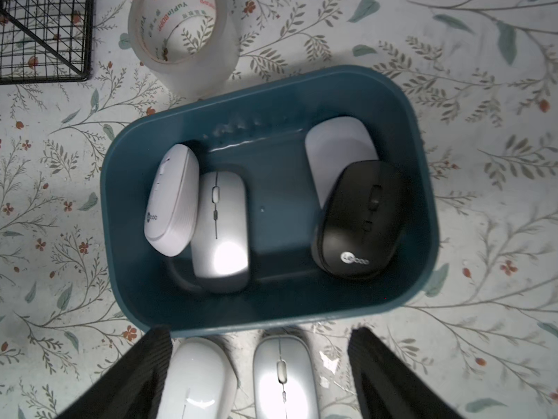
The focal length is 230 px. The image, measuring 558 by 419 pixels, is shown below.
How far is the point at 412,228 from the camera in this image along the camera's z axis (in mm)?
177

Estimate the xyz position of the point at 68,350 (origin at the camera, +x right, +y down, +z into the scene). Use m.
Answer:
(-0.236, 0.147, 0.248)

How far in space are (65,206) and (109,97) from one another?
0.128m

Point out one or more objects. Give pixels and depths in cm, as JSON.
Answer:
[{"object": "black mouse", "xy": [358, 217], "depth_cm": 17.4}, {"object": "storage box", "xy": [424, 189], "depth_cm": 16.3}]

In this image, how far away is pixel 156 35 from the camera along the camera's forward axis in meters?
0.232

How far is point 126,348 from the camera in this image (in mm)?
244

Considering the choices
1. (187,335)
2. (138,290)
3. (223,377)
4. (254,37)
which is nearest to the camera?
(187,335)

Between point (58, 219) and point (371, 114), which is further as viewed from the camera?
point (58, 219)

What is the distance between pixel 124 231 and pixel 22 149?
0.207 m

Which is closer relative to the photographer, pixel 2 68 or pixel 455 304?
pixel 455 304

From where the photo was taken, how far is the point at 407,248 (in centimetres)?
18.1

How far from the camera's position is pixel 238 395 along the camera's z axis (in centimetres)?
23.5

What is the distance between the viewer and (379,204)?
17.2cm

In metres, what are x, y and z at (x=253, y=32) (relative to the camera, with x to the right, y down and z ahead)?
(-0.028, -0.174, 0.243)

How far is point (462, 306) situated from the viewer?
0.728 feet

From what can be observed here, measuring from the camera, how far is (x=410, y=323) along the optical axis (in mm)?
224

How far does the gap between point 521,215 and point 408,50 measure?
171 millimetres

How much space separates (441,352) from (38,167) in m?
0.462
